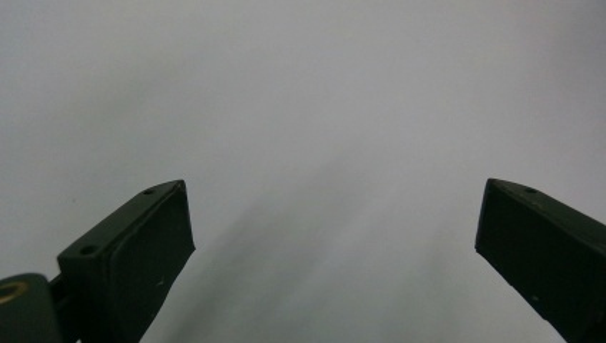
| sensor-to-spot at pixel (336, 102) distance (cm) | 17.2 |
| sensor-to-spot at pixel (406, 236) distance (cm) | 15.1 |
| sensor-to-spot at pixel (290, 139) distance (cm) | 15.9 |
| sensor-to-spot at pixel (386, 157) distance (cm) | 16.5 |
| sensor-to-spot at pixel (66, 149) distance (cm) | 13.8 |
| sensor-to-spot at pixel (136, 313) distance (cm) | 6.5 |
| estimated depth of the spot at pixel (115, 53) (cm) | 16.0 |
